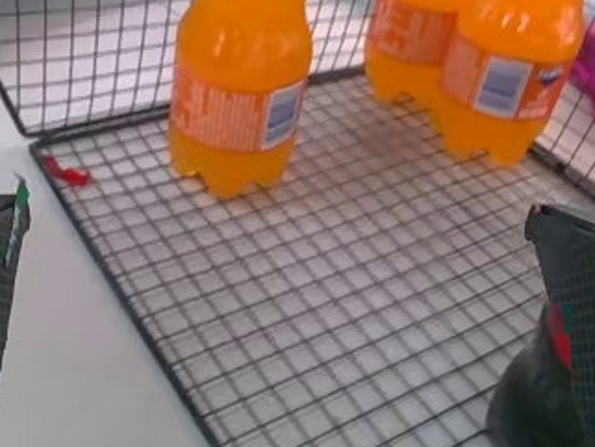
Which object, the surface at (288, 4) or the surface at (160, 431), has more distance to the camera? The surface at (288, 4).
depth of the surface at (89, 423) 9.6 inches.
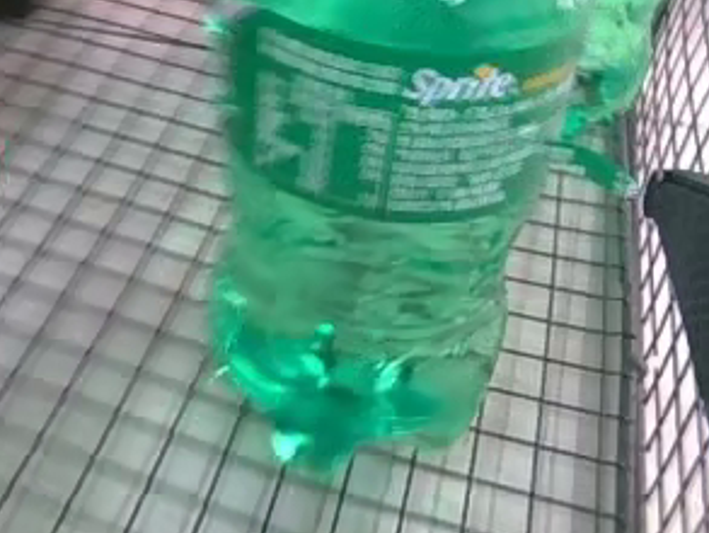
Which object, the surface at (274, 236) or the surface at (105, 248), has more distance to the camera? The surface at (105, 248).
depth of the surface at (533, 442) 9.1 inches.
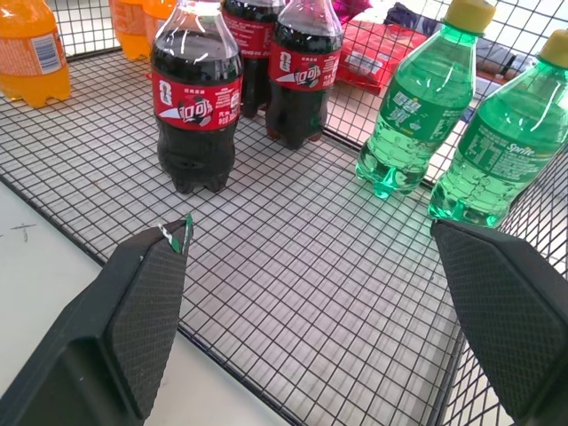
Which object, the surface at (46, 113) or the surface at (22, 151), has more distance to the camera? The surface at (46, 113).
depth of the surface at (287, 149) 14.4 inches.
